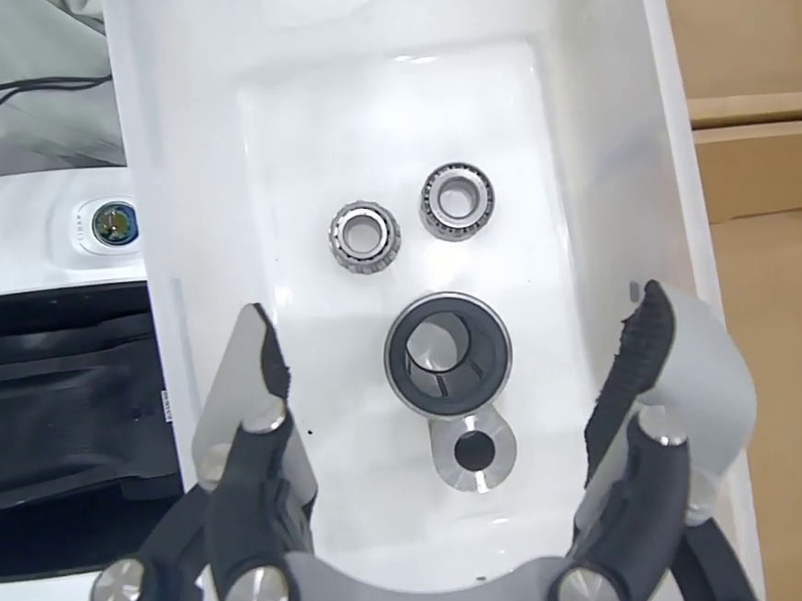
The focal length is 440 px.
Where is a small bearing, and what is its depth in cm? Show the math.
Location: (365, 234)
Edges: (329, 238), (401, 238)
Size in the image = 401 - 329 = 72 px
Physical size ≈ 3.7 cm
Depth = focal length * physical size / size in the image = 440 * 3.7 / 72 = 22.6 cm
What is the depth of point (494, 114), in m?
0.246
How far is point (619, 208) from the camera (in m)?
0.199
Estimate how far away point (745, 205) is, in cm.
22.9
